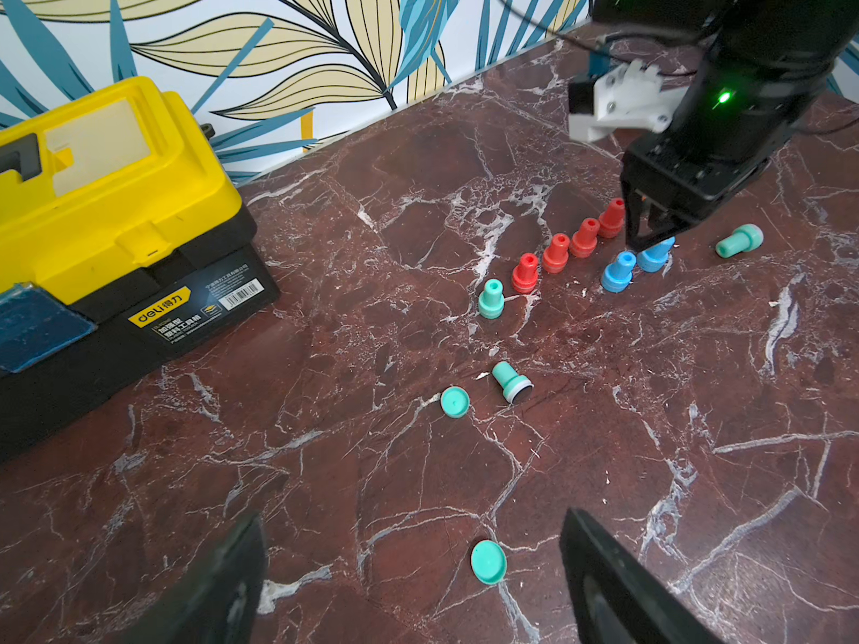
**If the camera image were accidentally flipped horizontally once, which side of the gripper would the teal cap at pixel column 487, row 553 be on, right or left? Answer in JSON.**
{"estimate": "left"}

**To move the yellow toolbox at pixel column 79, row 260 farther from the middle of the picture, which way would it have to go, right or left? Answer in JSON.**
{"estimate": "left"}

